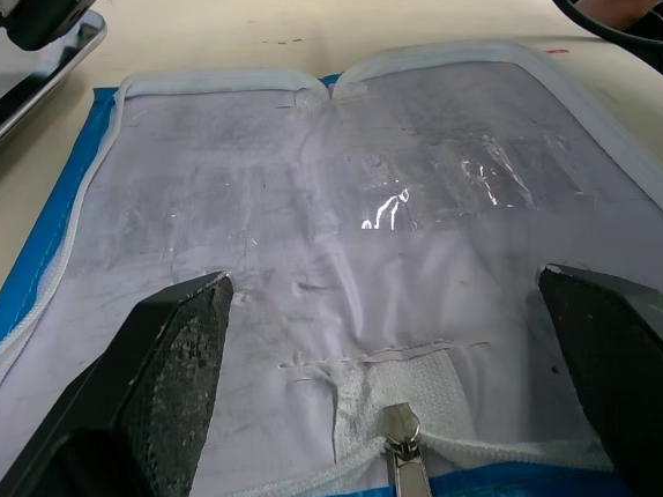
**Question:** Looking at this photo, what's the depth of the spot at pixel 397,298? Give it in mm. No need to be exact. Answer in JSON.
**Answer:** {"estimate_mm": 101}

**Question:** Could you estimate how far the spot at pixel 440,184 is from the camera? Give it in mm. No need to be exact. Answer in JSON.
**Answer:** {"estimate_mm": 126}

**Question:** Of the two, the spot at pixel 429,86 and the spot at pixel 492,214, which is closest to the camera? Answer in JSON.
**Answer:** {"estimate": "spot at pixel 492,214"}

